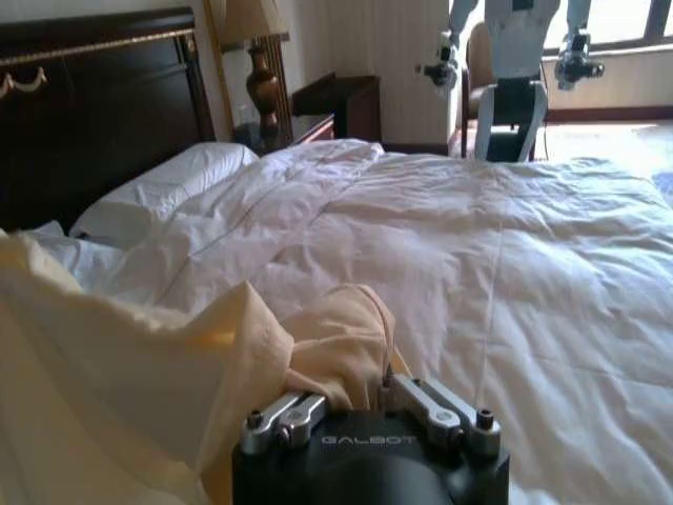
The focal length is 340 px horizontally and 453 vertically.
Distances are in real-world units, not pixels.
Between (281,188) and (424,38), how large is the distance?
2.396 metres

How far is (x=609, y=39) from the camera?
3.451 meters

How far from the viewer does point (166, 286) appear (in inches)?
36.54

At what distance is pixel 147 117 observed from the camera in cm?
173.9

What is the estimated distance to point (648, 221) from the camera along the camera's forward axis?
0.915m

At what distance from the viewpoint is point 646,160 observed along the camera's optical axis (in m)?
2.715

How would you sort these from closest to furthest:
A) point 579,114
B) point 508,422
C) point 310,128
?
point 508,422 → point 310,128 → point 579,114

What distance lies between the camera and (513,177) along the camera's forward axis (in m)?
1.273

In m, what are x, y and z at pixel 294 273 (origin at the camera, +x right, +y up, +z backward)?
(-0.128, -0.028, -0.957)

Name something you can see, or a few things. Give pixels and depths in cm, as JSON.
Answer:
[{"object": "headboard", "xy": [94, 105], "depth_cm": 150.9}]

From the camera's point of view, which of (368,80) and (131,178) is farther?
(368,80)

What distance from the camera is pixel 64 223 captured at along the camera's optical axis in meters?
1.455

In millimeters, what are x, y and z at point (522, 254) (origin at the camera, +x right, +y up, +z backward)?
(473, 11, -888)

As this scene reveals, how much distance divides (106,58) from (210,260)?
1135 millimetres

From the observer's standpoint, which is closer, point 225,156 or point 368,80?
point 225,156

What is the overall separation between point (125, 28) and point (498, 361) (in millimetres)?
1883

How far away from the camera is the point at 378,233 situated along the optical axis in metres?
1.081

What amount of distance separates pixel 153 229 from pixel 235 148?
2.282 feet
